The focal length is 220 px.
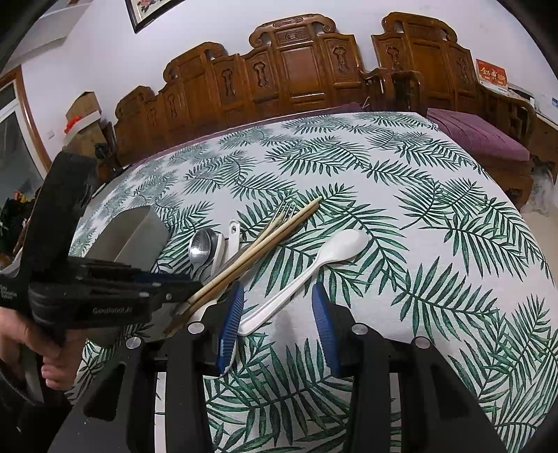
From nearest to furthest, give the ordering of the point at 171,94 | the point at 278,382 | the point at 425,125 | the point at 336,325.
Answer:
the point at 336,325
the point at 278,382
the point at 425,125
the point at 171,94

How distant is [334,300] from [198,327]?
0.396ft

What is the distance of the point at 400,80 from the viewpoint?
0.572 m

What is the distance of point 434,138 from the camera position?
33.4 centimetres

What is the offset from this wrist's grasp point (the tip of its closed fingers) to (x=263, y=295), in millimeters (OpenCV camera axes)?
(-14, 18, 60)

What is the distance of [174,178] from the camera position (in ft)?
1.604

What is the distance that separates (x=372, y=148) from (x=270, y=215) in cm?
23.6

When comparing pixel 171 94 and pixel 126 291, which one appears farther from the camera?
pixel 171 94

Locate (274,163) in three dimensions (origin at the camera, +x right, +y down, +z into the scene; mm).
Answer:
(-6, -133, 381)

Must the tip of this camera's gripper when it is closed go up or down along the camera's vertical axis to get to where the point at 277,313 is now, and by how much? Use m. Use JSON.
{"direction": "down", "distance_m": 0.029}

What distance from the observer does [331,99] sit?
3.342 feet

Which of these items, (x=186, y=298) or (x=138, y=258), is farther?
(x=138, y=258)

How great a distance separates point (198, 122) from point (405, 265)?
1530mm

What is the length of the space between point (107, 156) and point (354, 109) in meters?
2.018

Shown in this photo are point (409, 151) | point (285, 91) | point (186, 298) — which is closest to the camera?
point (186, 298)

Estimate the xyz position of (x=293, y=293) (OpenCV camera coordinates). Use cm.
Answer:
(1.3, 5.1, 18.2)

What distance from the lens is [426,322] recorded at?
0.128 m

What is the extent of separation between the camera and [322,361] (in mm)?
134

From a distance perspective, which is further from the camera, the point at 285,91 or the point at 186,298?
the point at 285,91

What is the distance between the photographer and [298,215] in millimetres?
243

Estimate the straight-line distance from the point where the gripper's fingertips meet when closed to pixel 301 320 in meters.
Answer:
0.050

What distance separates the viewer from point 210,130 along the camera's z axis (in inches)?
51.08

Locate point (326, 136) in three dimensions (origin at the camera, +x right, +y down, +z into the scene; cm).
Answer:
(10.8, -21.8, 43.0)

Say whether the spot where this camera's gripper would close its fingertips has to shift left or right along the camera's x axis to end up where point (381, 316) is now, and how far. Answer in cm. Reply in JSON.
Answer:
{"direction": "right", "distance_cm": 8.0}

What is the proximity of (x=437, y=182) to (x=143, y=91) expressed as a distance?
6.449ft

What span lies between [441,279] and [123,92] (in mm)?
2303

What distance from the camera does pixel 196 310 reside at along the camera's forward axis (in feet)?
0.580
